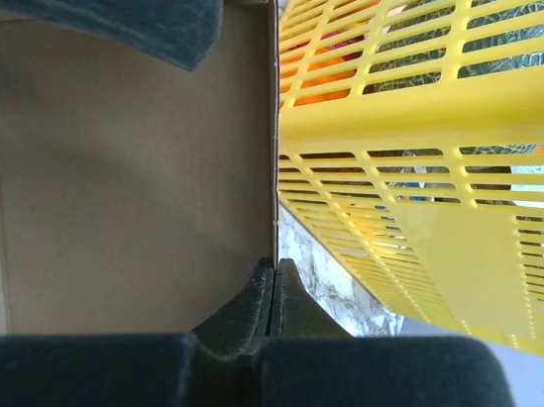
The actual distance between the surface at column 499, row 215 and the surface at column 484, row 103 is close to 3.1 in.
Looking at the surface at column 495, row 262 and the surface at column 539, row 110, the camera sits closer to the surface at column 539, row 110.
The surface at column 82, row 126 has a depth from the camera of 6.9 in.
The range from the camera to the surface at column 339, row 122 is 8.1 in.
The surface at column 499, row 215 sits 8.0 in from the camera.
The z-distance from the camera to the surface at column 371, row 100 is 7.7 in.
Measured from the camera, the surface at column 484, row 103 is 6.0 in away.
